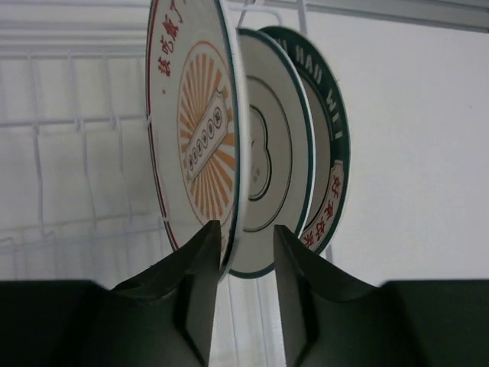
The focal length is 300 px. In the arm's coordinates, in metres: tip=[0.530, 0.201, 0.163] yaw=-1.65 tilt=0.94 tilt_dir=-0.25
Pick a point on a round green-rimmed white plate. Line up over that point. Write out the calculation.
Round green-rimmed white plate: pixel (283, 131)
Where the gripper would land: (209, 217)
Error right in the picture ≈ 0.031 m
Error up in the picture ≈ 0.059 m
Picture right, in the arm's axes = (cos(yaw), sin(yaw)) = (cos(-1.65), sin(-1.65)) = (-0.079, -0.997)
Picture up, in the arm's axes = (-sin(yaw), cos(yaw)) = (0.997, -0.079)
Move = error right × picture right + error up × picture up = 0.031 × (-0.079, -0.997) + 0.059 × (0.997, -0.079) = (0.056, -0.036) m
Goal = tip + move = (0.530, 0.201) + (0.056, -0.036) = (0.586, 0.165) m
Distance to move = √(0.056² + (-0.036)²) = 0.067 m
Lined up before moving (within 0.02 m)? 0.067 ≥ 0.02, so no
